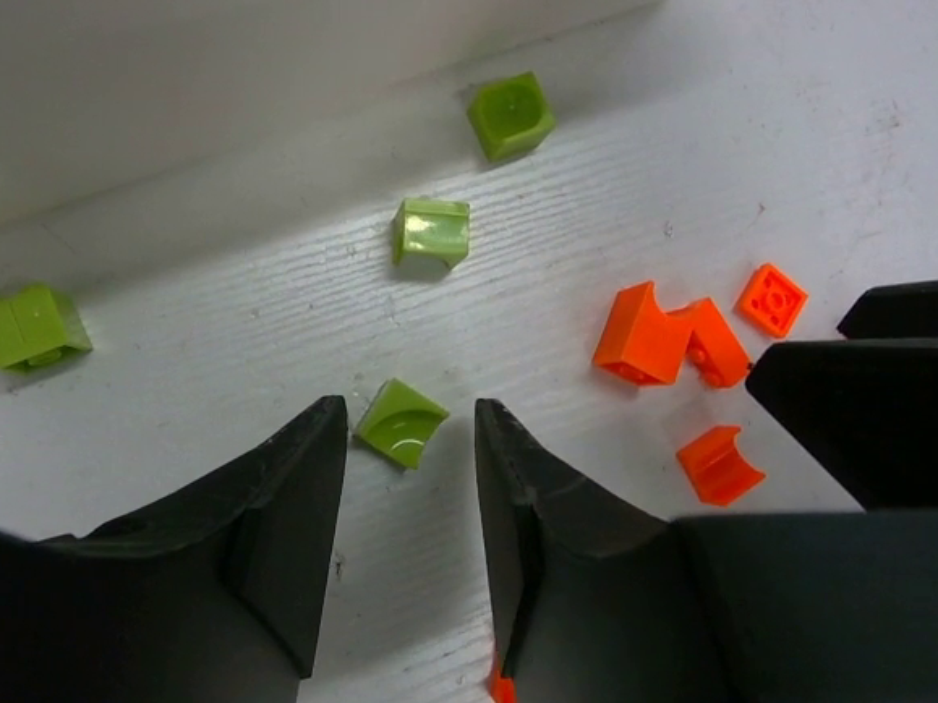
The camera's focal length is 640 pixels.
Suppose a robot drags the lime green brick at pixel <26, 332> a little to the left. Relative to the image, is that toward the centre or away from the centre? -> away from the centre
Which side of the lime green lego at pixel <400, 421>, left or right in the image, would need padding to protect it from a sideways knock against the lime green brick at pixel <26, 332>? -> left
